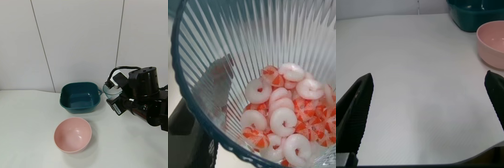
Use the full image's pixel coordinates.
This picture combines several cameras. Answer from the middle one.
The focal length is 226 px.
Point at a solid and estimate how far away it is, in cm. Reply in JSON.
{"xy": [291, 121], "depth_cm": 12.9}
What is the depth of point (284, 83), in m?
0.139
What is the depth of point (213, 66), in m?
0.107
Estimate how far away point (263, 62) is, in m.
0.145
